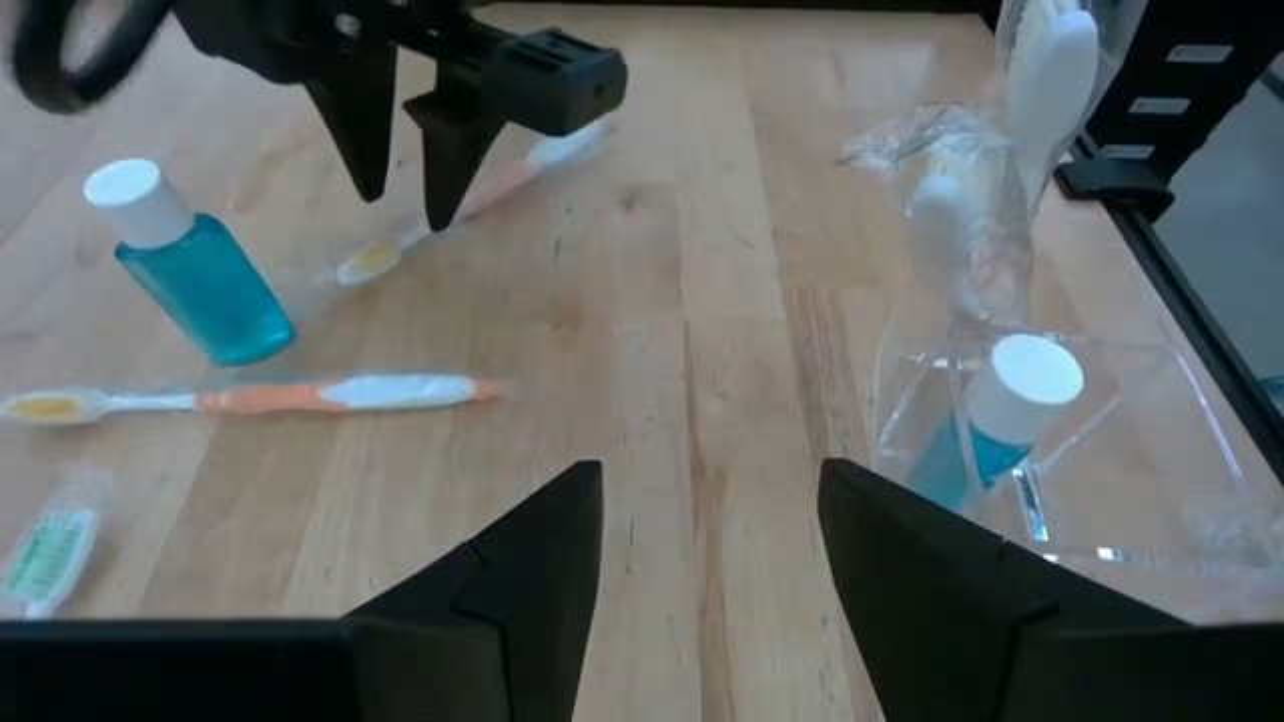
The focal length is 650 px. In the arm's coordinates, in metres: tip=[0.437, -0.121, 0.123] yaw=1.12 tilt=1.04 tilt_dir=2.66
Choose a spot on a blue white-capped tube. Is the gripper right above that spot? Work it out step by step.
Blue white-capped tube: at (1004, 434)
Going straight down, the gripper lands at: (659, 679)
Gap right in the picture ≈ 0.087 m
Gap up in the picture ≈ 0.041 m
Picture right, in the arm's axes = (cos(yaw), sin(yaw)) = (cos(1.12), sin(1.12)) = (0.436, 0.900)
Picture up, in the arm's axes = (-sin(yaw), cos(yaw)) = (-0.900, 0.436)
Move = gap right × picture right + gap up × picture up = 0.087 × (0.436, 0.900) + 0.041 × (-0.900, 0.436) = (0.001, 0.096) m
Target = tip + move = (0.437, -0.121) + (0.001, 0.096) = (0.438, -0.025) m
Distance to move = √(0.001² + 0.096²) = 0.096 m
Lined up (within 0.02 m)? 0.096 ≥ 0.02, so no
